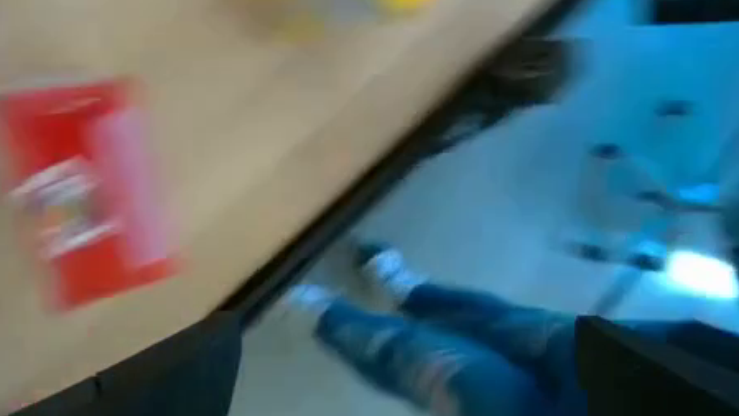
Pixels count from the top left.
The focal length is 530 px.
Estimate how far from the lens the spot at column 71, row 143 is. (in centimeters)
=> 16.7 centimeters
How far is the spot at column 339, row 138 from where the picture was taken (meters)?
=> 0.365 meters
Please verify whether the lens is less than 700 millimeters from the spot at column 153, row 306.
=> Yes
